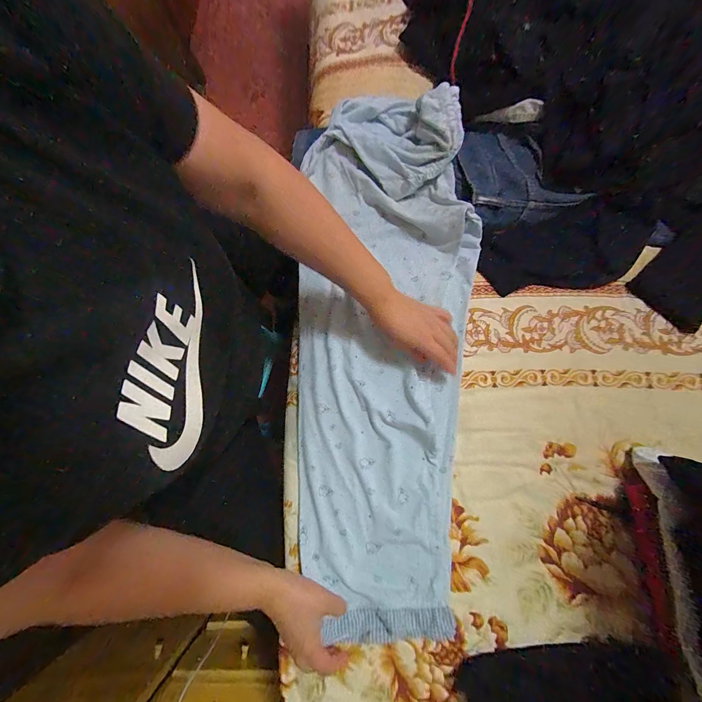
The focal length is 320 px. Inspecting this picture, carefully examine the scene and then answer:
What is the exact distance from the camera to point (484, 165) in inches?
20.73

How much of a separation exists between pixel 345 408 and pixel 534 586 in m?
0.35

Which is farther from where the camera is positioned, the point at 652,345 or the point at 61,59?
the point at 652,345

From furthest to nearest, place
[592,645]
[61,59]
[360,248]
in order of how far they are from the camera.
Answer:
[592,645] → [360,248] → [61,59]

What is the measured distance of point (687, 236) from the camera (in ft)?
1.74

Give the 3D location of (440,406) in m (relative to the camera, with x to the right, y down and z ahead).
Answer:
(0.133, 0.082, 0.477)

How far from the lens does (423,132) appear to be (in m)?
0.50

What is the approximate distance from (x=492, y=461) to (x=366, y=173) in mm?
492

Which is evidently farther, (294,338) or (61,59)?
(294,338)

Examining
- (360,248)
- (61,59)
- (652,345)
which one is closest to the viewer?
(61,59)

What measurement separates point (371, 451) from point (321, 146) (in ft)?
1.58

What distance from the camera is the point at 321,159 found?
0.53m

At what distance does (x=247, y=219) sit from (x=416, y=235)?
289 millimetres

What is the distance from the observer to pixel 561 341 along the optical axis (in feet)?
1.66

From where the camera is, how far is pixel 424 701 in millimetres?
401

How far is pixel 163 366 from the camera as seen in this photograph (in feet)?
0.76

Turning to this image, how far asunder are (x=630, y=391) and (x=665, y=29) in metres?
0.55

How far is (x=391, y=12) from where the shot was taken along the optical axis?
61.0 cm

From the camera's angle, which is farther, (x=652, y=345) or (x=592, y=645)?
(x=652, y=345)

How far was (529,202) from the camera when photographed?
20.47 inches

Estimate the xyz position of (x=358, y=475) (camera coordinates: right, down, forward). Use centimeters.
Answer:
(1.1, 18.0, 46.6)

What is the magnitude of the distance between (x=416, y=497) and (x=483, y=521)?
0.10 m

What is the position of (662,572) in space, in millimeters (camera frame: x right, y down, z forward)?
(402, 285, 416)
